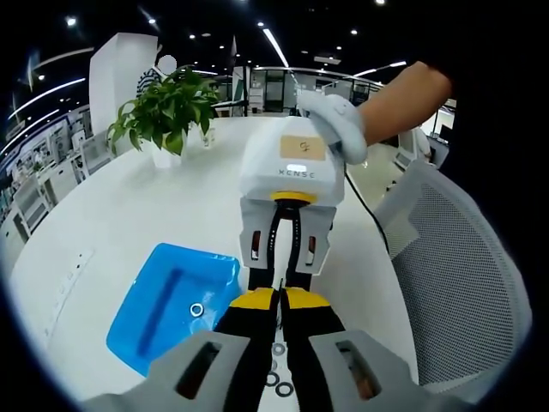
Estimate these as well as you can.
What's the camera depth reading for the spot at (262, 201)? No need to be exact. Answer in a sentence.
The image puts the spot at (262, 201) at a depth of 16 centimetres.

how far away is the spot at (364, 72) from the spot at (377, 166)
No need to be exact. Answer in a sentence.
The 3D distance between the spot at (377, 166) and the spot at (364, 72) comes to 400 centimetres.

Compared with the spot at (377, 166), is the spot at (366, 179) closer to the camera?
Yes.

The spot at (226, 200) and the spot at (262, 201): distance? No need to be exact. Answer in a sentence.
In the real scene, the spot at (226, 200) and the spot at (262, 201) are separated by 26 centimetres, point to point.

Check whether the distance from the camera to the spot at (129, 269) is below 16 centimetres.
No.

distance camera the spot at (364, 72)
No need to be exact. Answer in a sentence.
From the look of it, the spot at (364, 72) is 425 centimetres from the camera.

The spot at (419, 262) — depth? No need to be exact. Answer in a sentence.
Measured from the camera, the spot at (419, 262) is 24 centimetres away.

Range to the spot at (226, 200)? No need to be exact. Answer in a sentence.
Seen from the camera, the spot at (226, 200) lies at a depth of 39 centimetres.

